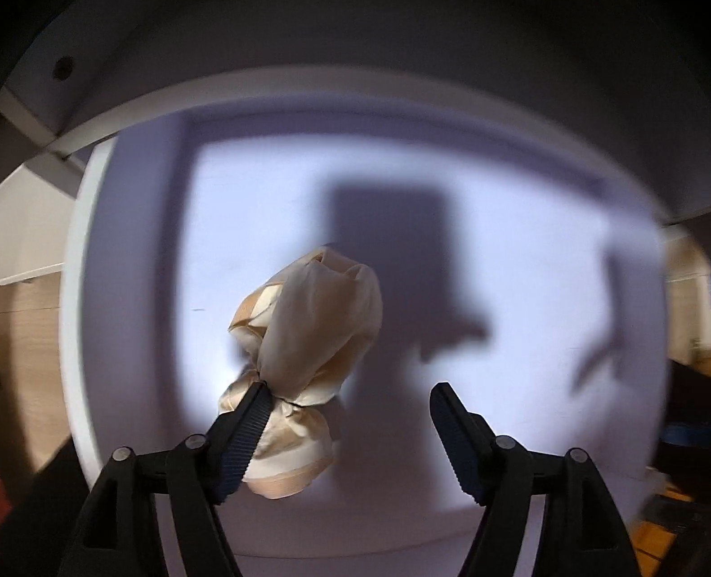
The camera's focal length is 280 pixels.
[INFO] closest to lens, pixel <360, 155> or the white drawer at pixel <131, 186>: The white drawer at pixel <131, 186>
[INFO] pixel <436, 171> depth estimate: 17.6cm
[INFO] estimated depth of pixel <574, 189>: 20.3cm
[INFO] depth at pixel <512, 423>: 16.1cm
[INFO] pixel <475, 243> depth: 17.3cm
